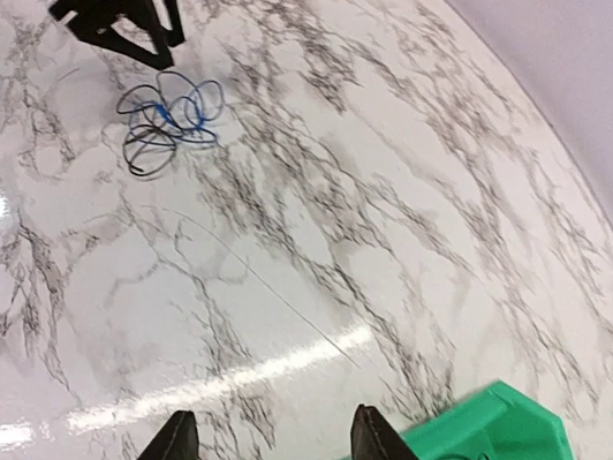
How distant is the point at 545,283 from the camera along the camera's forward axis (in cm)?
35.7

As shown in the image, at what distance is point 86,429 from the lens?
21.8 centimetres

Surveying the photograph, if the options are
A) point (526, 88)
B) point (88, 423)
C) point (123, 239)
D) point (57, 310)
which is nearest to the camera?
point (88, 423)

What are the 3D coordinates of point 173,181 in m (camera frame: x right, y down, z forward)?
(-0.110, -0.040, 0.316)

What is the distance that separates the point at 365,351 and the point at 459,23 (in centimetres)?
53.3

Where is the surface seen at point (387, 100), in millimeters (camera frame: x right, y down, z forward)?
(91, -141, 416)

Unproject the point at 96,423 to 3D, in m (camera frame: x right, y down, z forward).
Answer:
(-0.141, 0.133, 0.222)

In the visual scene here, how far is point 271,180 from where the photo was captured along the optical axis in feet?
1.105

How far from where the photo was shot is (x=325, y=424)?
258 mm

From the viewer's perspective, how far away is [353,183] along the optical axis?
0.354m

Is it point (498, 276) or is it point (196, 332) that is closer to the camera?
point (196, 332)

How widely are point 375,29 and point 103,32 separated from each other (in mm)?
361

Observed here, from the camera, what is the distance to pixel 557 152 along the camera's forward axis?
45.8 centimetres

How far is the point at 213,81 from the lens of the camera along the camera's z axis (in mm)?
377

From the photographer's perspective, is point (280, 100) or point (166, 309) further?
point (280, 100)

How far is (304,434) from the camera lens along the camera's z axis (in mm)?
252

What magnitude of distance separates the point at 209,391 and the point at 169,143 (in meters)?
0.212

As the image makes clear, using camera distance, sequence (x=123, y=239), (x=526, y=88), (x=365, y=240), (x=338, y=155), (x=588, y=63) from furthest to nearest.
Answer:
1. (x=526, y=88)
2. (x=588, y=63)
3. (x=338, y=155)
4. (x=365, y=240)
5. (x=123, y=239)

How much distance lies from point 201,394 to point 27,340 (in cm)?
13.7

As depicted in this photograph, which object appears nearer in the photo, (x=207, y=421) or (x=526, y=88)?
(x=207, y=421)

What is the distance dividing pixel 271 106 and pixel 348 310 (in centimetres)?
20.8

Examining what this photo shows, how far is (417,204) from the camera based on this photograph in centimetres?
36.1

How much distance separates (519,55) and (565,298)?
1.237 feet
